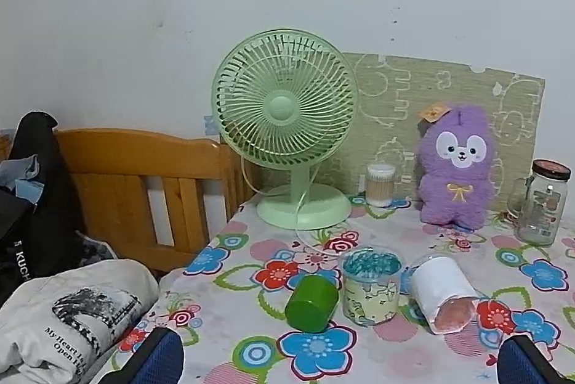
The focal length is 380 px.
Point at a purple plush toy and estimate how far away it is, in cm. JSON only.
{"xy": [455, 166], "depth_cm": 63.8}
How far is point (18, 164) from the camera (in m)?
0.77
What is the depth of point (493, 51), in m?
0.62
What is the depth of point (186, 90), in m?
0.75
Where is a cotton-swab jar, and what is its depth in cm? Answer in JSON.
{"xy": [380, 183], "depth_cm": 72.7}
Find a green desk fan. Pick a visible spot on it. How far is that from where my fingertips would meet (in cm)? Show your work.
Where the fingertips would meet: pixel (336, 322), depth ≈ 13.1 cm
Green desk fan: pixel (286, 129), depth ≈ 53.5 cm
Forward = object depth − fingertip depth = 53.5 − 13.1 = 40.4 cm
Right of the fingertips ≈ -7.3 cm
Down from the fingertips ≈ -17.0 cm
Distance = √(forward² + right² + down²) = √(40.4² + (-7.3)² + (-17.0)²) = 44.4 cm
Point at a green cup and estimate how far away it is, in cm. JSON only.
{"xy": [313, 303], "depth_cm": 40.5}
